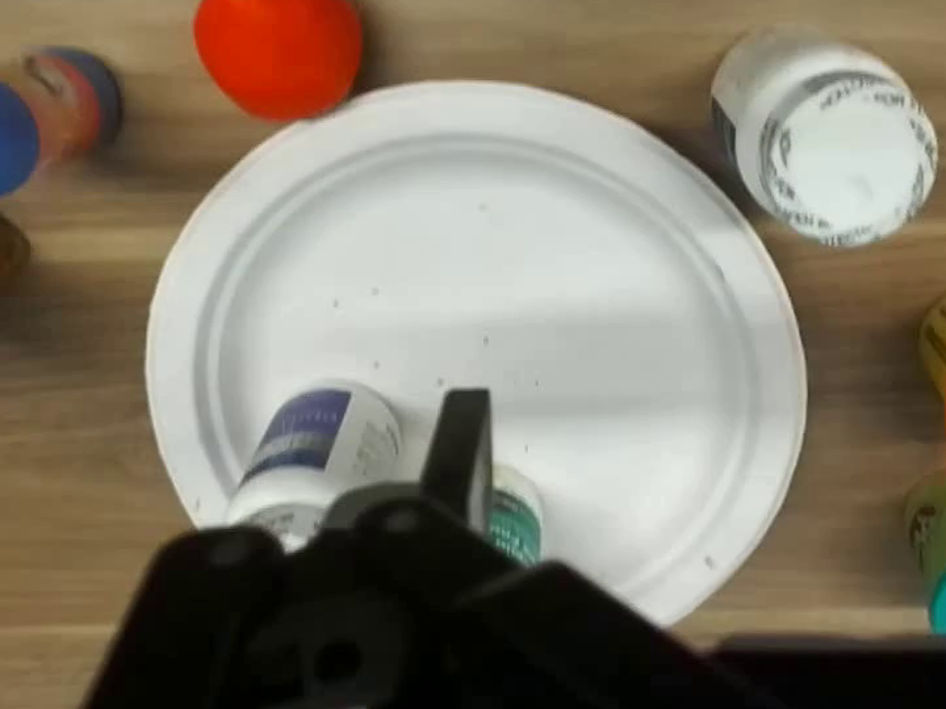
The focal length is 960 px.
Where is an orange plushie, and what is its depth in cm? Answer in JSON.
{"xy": [279, 41], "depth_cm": 25.8}
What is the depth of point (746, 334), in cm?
31.5
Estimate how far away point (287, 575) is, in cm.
10.9
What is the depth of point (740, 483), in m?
0.338
